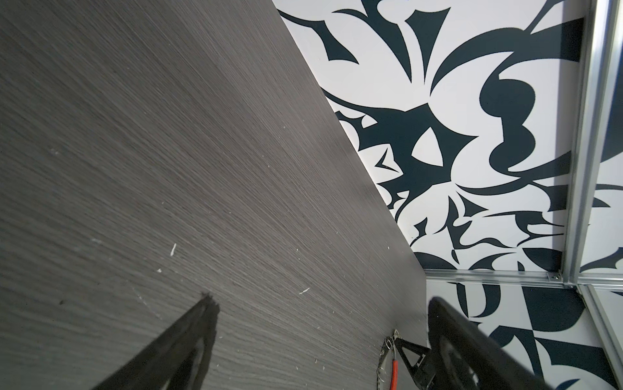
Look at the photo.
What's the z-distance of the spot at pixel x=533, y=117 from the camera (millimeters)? 419 millimeters
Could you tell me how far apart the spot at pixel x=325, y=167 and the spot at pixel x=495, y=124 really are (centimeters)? 36.1 centimeters
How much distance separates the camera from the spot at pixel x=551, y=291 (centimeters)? 71.2 centimeters
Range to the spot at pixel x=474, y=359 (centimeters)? 6.6 centimeters
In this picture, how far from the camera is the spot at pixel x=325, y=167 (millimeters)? 424 millimeters
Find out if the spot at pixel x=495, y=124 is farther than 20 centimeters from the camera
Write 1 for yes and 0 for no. 1
